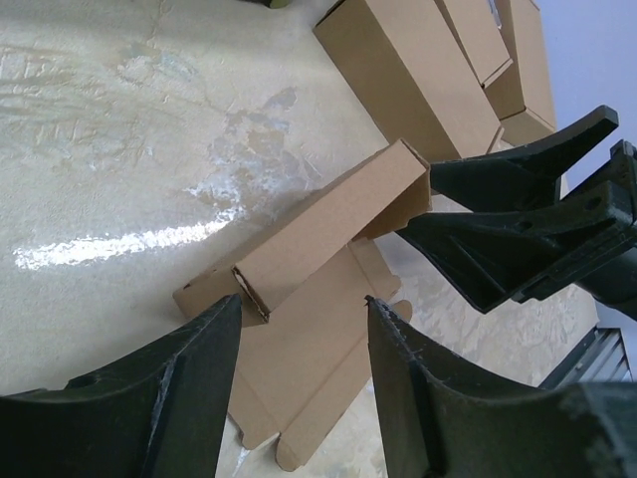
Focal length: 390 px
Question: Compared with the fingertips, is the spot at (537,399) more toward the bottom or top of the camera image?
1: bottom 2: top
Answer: 1

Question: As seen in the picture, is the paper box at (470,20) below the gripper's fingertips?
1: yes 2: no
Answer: 2

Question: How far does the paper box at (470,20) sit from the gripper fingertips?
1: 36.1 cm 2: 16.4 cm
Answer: 1

